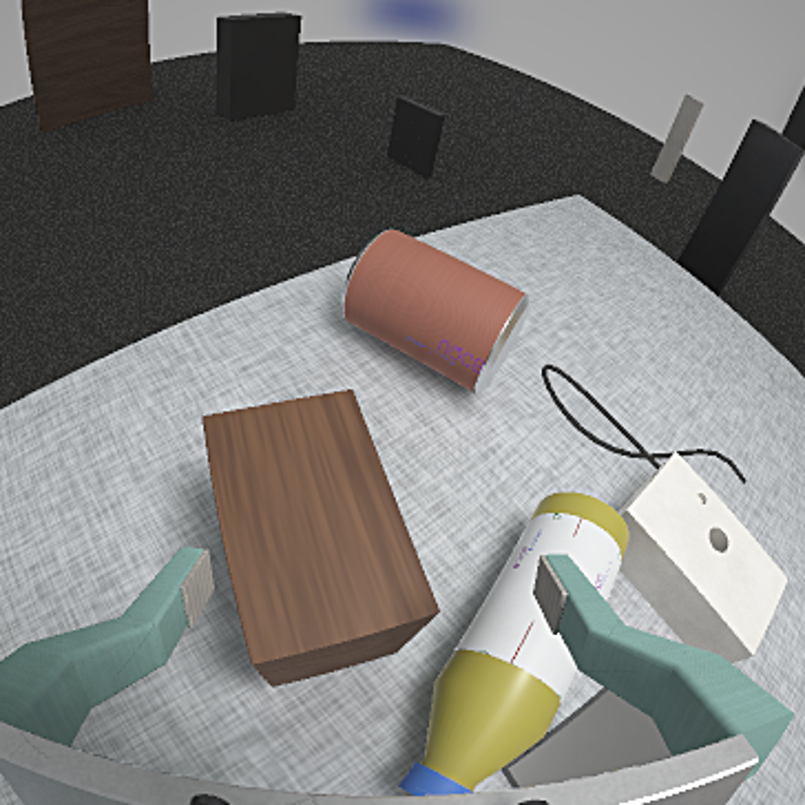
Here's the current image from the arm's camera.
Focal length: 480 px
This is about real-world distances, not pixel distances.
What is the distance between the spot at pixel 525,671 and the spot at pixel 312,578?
~95 millimeters
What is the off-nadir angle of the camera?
~40°
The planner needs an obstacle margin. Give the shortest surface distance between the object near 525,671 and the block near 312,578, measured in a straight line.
~20 millimeters
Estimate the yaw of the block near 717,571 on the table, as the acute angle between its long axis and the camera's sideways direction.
~51°
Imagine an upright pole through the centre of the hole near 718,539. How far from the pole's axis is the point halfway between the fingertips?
~223 millimeters
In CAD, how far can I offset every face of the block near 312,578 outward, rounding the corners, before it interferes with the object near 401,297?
~95 millimeters
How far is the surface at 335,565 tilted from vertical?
~90°
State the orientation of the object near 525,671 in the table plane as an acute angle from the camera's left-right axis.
~57°
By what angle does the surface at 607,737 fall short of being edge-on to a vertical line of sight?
~90°
